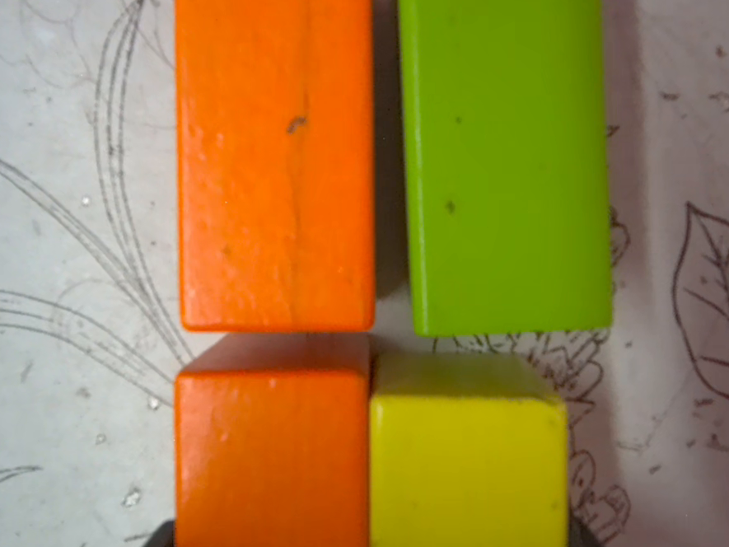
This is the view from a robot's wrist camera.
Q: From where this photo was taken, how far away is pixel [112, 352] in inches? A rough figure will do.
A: 5 inches.
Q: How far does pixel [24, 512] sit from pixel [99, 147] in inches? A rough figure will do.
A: 3 inches.
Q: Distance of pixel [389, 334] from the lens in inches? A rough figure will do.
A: 4 inches.
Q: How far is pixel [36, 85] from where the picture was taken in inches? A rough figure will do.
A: 4 inches.
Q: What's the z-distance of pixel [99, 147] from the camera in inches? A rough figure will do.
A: 4 inches.
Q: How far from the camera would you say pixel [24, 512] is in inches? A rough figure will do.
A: 5 inches.
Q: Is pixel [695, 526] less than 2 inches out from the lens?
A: No.
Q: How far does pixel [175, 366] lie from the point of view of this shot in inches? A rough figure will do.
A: 5 inches.
